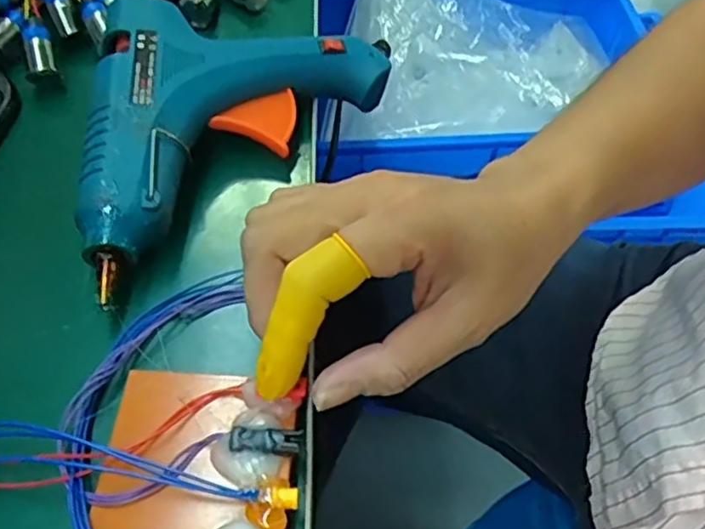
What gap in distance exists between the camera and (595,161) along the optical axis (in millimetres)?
309

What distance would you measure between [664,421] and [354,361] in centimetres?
20.3

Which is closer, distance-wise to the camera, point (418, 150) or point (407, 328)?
point (407, 328)

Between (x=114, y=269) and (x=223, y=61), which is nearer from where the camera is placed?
(x=114, y=269)

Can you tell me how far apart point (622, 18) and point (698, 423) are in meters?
0.69

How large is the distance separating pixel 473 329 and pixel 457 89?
593 millimetres

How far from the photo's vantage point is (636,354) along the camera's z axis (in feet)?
1.38

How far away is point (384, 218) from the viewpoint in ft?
0.78

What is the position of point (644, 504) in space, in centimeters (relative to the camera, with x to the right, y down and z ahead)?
(15.6, 12.9, 36.2)

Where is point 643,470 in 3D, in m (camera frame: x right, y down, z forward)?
(0.155, 0.110, 0.361)

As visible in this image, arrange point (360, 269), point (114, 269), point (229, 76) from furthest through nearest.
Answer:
1. point (229, 76)
2. point (114, 269)
3. point (360, 269)

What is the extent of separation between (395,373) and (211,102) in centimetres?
18.1

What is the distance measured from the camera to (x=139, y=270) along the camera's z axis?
30.6cm

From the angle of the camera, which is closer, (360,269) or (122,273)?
(360,269)

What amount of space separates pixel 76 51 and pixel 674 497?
1.386 ft

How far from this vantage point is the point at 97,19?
1.327 ft

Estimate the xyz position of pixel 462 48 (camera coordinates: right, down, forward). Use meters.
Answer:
(0.134, -0.265, 0.832)

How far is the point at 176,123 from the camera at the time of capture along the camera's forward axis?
32.8cm

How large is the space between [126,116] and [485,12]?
0.66 m

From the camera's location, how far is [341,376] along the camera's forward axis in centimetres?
24.5

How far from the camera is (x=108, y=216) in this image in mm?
294

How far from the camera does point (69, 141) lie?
1.234ft

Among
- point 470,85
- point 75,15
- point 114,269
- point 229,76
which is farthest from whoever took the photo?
point 470,85
